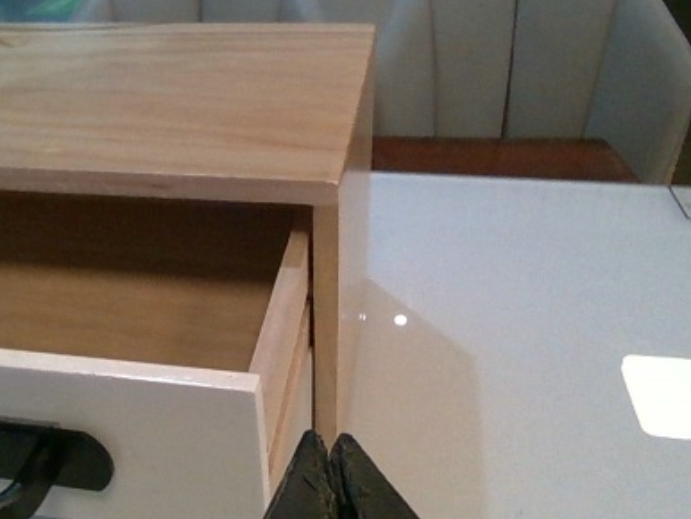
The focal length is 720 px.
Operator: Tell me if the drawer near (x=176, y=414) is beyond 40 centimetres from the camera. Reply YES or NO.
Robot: NO
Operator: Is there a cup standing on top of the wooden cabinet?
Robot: No, there isn't.
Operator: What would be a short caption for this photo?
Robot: Small wooden cabinet on a white table
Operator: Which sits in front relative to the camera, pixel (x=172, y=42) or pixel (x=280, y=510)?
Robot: pixel (x=280, y=510)
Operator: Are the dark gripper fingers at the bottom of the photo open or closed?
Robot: Closed
